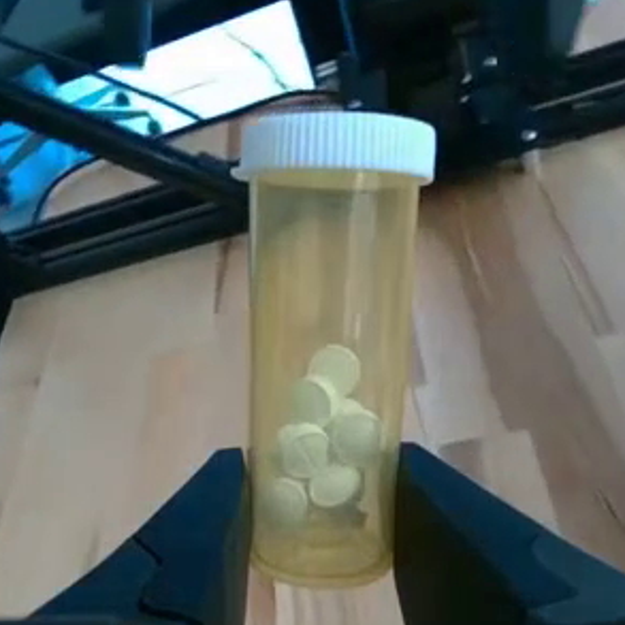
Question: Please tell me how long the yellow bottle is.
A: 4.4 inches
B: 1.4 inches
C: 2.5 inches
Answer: C: 2.5 inches

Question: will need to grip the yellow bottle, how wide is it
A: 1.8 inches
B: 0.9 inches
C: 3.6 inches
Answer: B: 0.9 inches

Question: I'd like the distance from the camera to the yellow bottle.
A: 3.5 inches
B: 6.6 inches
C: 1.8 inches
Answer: A: 3.5 inches

